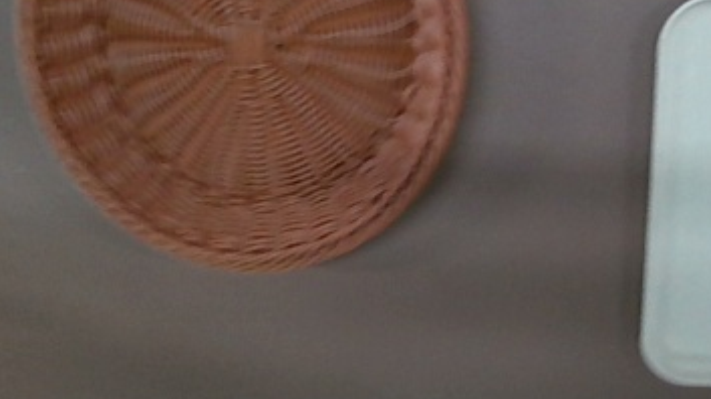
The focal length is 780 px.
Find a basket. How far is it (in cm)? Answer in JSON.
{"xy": [244, 11], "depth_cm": 52.0}
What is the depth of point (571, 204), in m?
0.532
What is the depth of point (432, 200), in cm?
54.4
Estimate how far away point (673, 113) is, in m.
0.509
